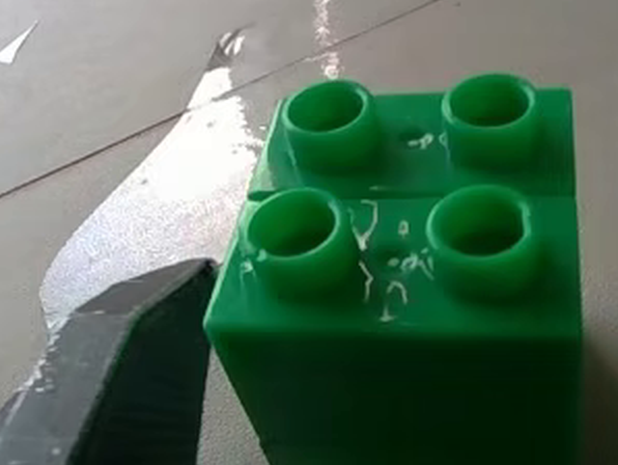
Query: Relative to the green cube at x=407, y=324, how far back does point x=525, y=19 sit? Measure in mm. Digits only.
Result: 86
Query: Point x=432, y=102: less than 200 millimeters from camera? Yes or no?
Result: yes
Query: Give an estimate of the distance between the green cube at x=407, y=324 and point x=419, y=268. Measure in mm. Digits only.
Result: 7
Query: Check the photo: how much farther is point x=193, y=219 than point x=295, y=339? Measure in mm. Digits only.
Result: 67
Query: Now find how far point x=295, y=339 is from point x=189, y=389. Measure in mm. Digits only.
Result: 19
